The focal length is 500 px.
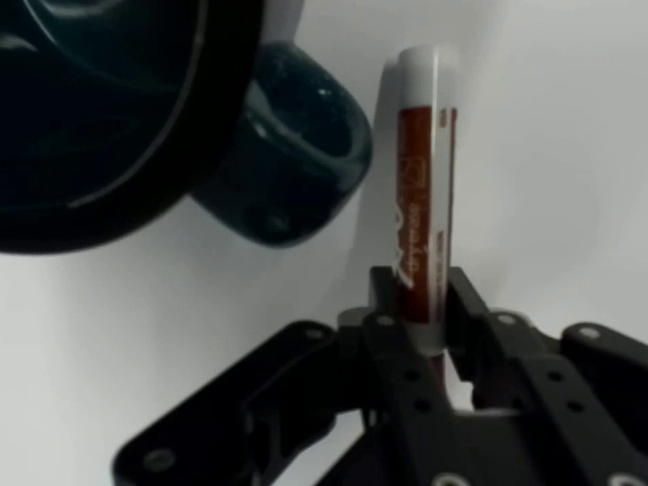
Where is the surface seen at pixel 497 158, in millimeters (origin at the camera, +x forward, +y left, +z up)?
(166, -58, 28)

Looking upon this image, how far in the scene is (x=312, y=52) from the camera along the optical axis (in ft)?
0.510

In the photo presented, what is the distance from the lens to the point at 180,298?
8.26 inches

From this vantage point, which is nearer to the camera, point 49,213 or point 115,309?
point 49,213

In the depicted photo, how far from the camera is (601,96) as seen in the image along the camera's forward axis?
15.3cm

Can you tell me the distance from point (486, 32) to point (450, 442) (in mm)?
121

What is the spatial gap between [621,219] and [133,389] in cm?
22.2

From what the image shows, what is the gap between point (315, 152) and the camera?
0.095 m

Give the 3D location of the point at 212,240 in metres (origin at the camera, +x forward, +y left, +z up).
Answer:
(0.194, 0.044, 0.001)

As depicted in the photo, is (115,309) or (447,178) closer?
(447,178)

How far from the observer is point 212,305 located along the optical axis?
0.688 feet

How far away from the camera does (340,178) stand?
98 millimetres

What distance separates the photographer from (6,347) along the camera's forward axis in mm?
236

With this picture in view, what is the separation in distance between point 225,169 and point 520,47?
0.351ft

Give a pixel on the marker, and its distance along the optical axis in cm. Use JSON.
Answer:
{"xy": [426, 169], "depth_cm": 14.4}

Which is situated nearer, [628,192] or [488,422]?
[488,422]

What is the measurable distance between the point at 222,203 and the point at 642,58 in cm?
13.4

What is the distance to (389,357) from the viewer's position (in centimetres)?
10.4
